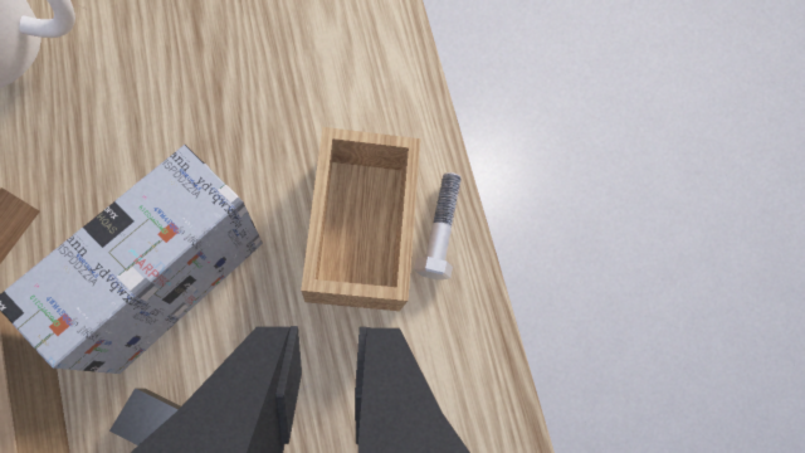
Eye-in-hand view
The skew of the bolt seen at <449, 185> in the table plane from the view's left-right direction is 78 degrees.
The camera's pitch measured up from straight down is 17 degrees.
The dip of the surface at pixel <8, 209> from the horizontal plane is 90 degrees.
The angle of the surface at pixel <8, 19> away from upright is 5 degrees.
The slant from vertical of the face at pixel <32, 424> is 0 degrees.
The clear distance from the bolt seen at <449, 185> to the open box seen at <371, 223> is 0.5 cm.
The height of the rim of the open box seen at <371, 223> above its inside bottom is 3.4 cm.
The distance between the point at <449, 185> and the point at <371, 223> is 5.1 cm.
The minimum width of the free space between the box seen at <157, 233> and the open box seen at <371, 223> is 2.8 cm.
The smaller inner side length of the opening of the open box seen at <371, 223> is 4.2 cm.
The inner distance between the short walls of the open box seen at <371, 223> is 7.8 cm.
